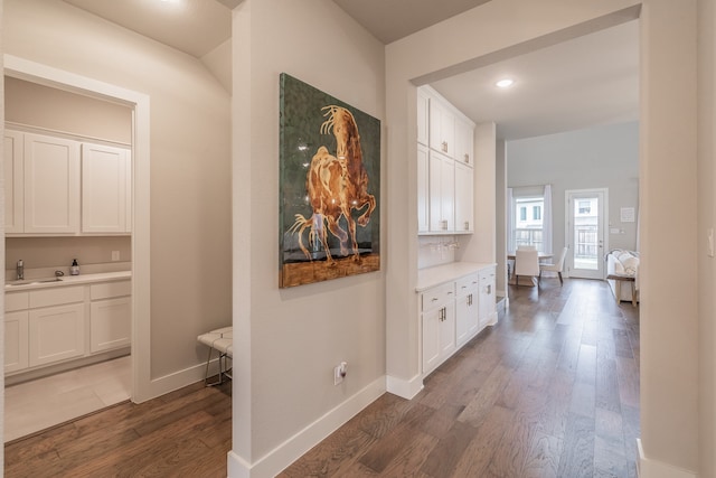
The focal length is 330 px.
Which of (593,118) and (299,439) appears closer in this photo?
(299,439)

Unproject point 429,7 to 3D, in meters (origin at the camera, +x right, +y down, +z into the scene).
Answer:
(0.46, -1.51, 2.17)

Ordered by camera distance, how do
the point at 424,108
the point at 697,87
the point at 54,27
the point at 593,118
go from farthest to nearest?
the point at 593,118
the point at 424,108
the point at 54,27
the point at 697,87

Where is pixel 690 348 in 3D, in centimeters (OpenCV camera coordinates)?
(158, 52, 158)

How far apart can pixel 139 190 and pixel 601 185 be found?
9.55 metres

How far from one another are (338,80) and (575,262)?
28.8 feet

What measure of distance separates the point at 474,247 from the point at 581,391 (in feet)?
7.67

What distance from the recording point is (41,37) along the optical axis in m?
2.11

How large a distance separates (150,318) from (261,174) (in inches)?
66.2

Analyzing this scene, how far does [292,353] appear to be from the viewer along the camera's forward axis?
1.89m

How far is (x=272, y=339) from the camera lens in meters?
1.77

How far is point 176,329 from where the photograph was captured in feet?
8.98

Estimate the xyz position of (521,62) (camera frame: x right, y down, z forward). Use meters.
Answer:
(1.42, -1.53, 2.89)

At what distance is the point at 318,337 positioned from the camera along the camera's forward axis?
205cm

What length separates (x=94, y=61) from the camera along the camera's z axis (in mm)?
2312

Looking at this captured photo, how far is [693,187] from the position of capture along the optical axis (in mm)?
1571

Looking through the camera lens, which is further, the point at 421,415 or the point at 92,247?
the point at 92,247

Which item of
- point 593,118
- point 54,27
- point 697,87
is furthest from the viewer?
point 593,118

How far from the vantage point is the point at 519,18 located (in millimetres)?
2016

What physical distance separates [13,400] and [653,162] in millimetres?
4505

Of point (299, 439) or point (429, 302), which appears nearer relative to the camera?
point (299, 439)

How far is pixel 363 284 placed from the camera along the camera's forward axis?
2.42 metres

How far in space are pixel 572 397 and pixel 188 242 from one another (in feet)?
10.8
